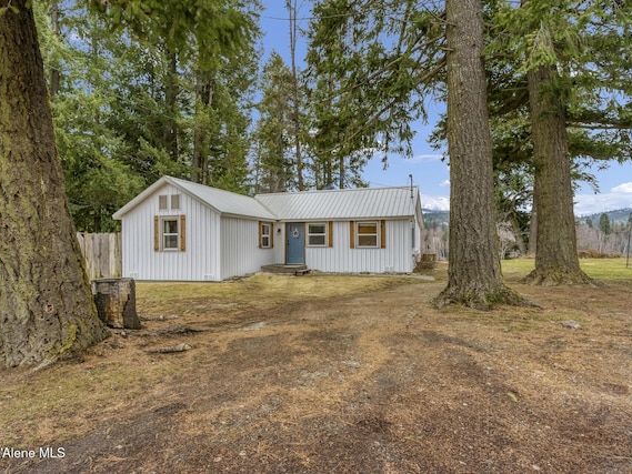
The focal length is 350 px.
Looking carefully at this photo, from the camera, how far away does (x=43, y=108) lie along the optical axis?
11.6ft

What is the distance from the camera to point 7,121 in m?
3.26

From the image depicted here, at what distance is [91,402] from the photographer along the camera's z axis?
261cm

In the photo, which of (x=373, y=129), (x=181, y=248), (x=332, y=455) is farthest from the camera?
(x=181, y=248)

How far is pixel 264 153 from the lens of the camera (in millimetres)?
22099

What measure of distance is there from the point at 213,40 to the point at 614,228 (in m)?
55.5

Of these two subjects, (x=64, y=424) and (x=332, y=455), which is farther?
(x=64, y=424)

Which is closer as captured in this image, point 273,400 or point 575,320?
point 273,400

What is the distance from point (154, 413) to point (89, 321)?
1803 mm

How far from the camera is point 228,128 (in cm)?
1738

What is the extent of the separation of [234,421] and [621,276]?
474 inches

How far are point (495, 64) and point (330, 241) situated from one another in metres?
7.98

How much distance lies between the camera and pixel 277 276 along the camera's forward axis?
1262 centimetres

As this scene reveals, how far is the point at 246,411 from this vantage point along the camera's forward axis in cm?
243

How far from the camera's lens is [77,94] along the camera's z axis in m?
13.6

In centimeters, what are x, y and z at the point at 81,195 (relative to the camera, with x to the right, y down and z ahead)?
(-1022, -179, 1507)

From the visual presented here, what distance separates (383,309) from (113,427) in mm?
4472

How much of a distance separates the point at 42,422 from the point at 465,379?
124 inches

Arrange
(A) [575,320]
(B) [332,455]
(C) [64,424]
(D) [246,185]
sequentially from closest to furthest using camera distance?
(B) [332,455] → (C) [64,424] → (A) [575,320] → (D) [246,185]

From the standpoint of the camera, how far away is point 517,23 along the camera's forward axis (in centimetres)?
514

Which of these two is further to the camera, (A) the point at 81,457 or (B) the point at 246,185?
(B) the point at 246,185

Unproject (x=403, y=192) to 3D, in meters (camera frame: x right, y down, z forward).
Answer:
(3.62, -1.84, 14.66)

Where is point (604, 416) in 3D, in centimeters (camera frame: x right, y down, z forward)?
(187, 117, 233)
